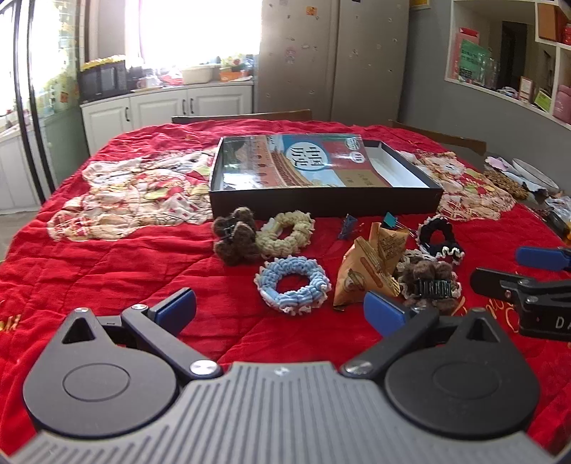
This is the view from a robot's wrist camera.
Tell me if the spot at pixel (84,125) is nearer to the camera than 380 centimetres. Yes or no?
Yes.

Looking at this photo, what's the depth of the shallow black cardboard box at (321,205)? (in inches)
Its depth is about 12 inches.

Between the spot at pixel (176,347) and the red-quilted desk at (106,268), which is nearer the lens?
I'd say the spot at pixel (176,347).

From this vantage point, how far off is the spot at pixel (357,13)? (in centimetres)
The camera is 110 centimetres from the spot at pixel (357,13).

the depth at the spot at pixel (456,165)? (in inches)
Depth: 21 inches.

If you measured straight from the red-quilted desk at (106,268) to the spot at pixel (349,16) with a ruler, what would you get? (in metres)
It comes to 1.62 metres.

